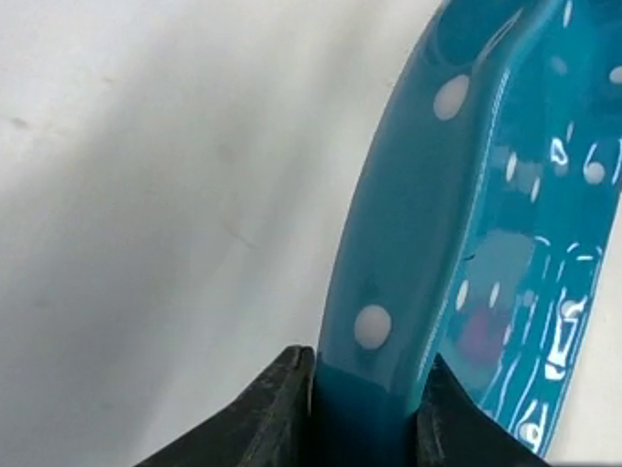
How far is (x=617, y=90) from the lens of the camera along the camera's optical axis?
9.14 inches

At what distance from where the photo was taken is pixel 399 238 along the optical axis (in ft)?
0.39

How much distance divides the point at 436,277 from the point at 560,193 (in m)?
0.15

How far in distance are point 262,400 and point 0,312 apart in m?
0.23

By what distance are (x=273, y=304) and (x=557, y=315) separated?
0.20 m

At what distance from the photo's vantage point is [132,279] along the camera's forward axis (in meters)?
0.35

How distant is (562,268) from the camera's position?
0.25m

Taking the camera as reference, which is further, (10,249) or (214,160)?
(214,160)

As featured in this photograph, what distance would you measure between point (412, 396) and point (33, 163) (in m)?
0.26

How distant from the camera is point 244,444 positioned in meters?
0.09

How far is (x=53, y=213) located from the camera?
1.081 ft

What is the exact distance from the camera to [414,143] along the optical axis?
124mm

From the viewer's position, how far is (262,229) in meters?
0.41

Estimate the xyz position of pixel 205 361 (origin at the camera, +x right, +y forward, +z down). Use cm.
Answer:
(-5.4, 37.9, 6.7)

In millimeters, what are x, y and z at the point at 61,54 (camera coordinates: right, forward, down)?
(-111, 340, -80)

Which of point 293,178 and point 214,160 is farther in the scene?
point 293,178

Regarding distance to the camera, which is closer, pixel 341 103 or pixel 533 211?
pixel 533 211
